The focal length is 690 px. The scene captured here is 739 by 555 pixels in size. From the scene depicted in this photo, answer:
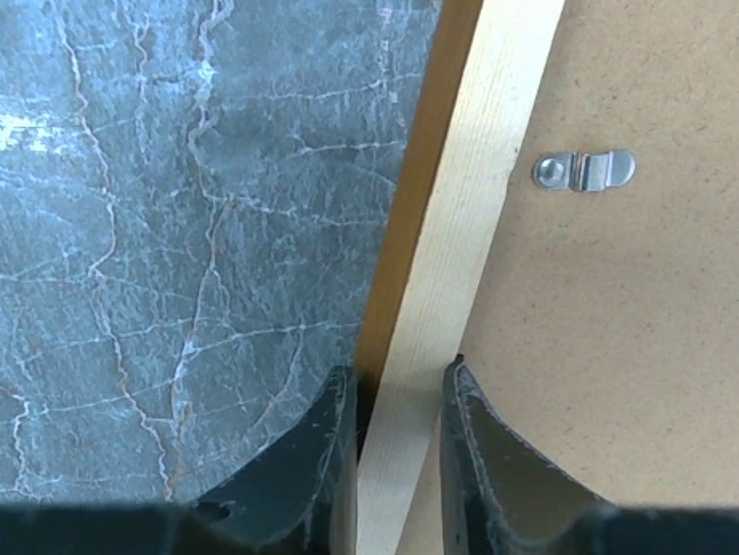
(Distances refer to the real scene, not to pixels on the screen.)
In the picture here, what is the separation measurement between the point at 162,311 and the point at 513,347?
76 mm

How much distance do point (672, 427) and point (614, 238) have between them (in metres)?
0.061

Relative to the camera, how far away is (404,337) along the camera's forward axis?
13.8cm

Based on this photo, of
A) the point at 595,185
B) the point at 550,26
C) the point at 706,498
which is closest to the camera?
the point at 550,26

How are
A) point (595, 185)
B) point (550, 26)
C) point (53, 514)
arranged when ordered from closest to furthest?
point (53, 514)
point (550, 26)
point (595, 185)

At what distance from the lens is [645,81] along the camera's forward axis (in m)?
0.138

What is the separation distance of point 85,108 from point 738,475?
18.9cm

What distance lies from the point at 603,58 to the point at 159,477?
5.08 inches

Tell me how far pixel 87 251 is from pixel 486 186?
0.076 metres

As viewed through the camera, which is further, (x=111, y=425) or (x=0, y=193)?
(x=111, y=425)

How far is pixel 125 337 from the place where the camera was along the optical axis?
0.466ft

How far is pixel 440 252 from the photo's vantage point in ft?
0.436

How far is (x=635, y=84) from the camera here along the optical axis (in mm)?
138

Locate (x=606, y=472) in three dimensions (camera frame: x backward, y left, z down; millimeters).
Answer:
(-178, -63, 51)

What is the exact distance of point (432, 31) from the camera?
134 millimetres

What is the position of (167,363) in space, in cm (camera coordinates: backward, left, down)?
(-14.6, 4.2, 1.8)

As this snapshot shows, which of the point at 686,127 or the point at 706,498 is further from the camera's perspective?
the point at 706,498

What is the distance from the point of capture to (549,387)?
0.163 meters

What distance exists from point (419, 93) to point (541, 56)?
2.5 cm

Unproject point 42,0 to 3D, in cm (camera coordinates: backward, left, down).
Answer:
(-11.8, 5.3, -4.5)

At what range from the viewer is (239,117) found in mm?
132

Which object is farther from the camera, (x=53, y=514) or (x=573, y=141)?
(x=573, y=141)

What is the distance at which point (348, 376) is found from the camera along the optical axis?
0.434ft
